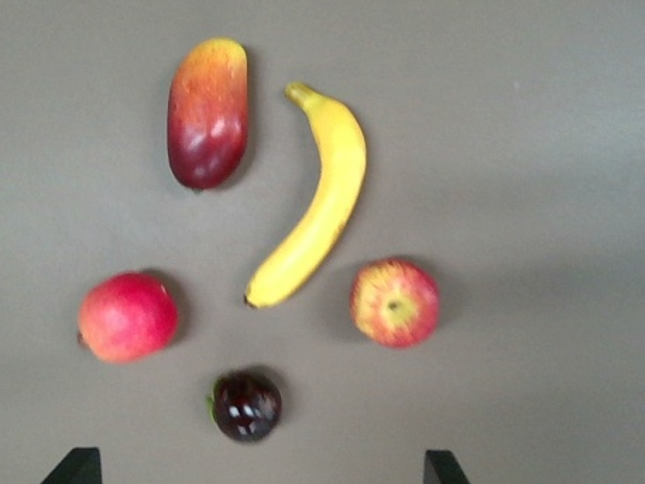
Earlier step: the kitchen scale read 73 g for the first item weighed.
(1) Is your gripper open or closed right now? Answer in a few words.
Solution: It is open
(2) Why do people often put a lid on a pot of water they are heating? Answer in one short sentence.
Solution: A lid keeps the heat in so the water boils sooner.
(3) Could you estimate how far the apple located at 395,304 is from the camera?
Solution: 41.5 centimetres
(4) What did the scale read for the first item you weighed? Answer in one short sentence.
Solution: The scale read 73 g.
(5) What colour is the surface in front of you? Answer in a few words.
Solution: Plain grey
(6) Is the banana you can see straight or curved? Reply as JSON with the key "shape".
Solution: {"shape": "curved"}
